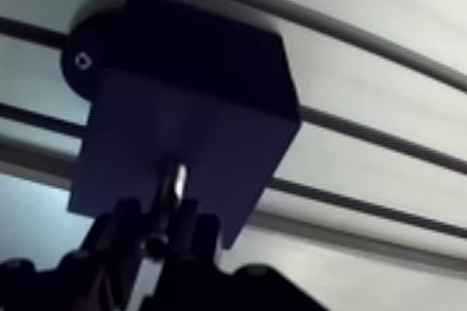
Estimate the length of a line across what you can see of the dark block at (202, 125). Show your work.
True size ≈ 7.3 cm
Edges: (94, 99), (287, 147)
Apparent size = √((287 − 94)² + (147 − 99)²) = 199 px
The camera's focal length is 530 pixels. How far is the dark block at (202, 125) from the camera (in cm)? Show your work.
Depth = focal length × true size ÷ apparent size = 530 × 7.3 ÷ 199 = 19.4 cm
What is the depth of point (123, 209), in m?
0.162
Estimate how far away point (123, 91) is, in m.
0.179
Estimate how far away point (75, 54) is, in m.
0.230
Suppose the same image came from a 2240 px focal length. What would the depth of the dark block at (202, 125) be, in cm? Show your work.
Depth = focal length × true size ÷ apparent size = 2240 × 7.3 ÷ 199 = 82.2 cm
